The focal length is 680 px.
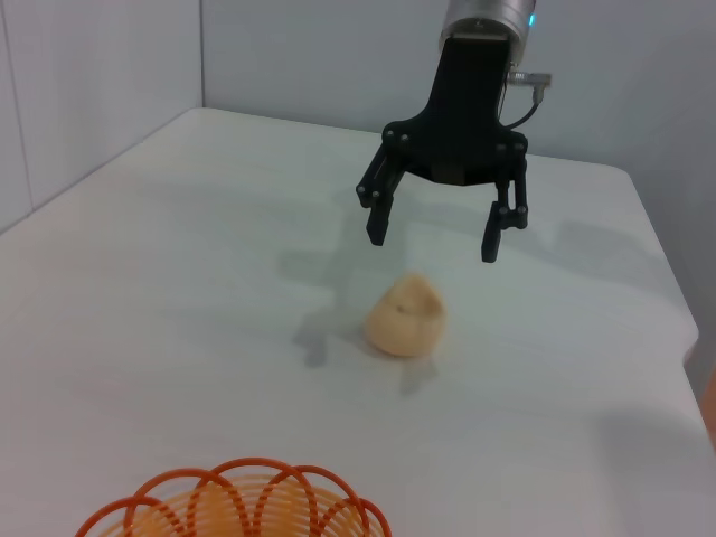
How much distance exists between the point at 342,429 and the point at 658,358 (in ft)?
0.841

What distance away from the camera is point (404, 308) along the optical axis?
485mm

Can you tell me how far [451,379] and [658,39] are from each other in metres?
0.560

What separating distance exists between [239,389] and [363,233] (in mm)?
255

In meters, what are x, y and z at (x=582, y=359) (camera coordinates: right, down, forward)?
(0.171, 0.065, 0.505)

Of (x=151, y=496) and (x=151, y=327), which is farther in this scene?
(x=151, y=327)

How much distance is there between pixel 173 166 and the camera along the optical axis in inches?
29.74

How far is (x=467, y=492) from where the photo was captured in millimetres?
384

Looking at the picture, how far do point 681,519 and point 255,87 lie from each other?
0.725 metres

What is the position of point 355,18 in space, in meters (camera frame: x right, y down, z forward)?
(0.006, -0.312, 0.844)

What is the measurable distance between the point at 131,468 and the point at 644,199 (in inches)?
29.47

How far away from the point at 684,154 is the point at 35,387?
77.8cm

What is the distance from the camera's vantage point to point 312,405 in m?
0.435

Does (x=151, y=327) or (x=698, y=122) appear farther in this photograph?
(x=698, y=122)

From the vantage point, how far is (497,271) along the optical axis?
61.4 cm

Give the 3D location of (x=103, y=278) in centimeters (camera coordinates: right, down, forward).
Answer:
(-19.6, 0.5, 54.5)

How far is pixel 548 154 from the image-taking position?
89.7 centimetres

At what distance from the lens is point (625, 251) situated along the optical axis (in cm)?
67.1

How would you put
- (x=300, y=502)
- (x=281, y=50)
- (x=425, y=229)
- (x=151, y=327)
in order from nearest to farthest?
(x=300, y=502)
(x=151, y=327)
(x=425, y=229)
(x=281, y=50)

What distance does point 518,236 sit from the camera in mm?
678

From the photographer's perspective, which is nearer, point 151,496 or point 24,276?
point 151,496

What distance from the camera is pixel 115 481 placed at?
1.215 ft

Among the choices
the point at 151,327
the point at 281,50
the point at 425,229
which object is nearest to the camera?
the point at 151,327
